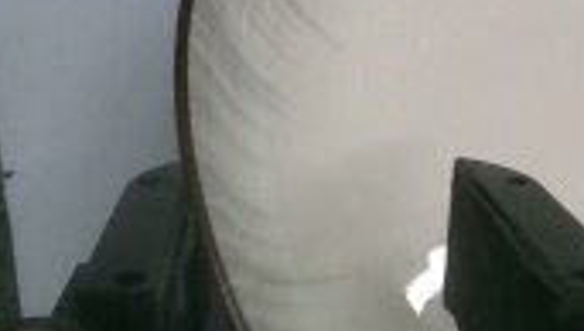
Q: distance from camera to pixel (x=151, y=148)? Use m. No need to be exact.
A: Looking through the camera, pixel (x=151, y=148) is about 0.13m away.
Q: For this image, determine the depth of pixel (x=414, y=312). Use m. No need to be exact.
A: In camera coordinates, pixel (x=414, y=312) has a depth of 0.11m.
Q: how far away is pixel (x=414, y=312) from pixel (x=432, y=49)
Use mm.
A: A straight line from pixel (x=432, y=49) to pixel (x=414, y=312) would be 53mm long.
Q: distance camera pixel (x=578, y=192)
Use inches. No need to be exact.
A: The camera is separated from pixel (x=578, y=192) by 6in.
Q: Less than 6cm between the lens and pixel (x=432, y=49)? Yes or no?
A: no
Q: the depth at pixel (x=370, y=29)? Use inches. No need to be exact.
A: Measured from the camera, pixel (x=370, y=29) is 5in away.
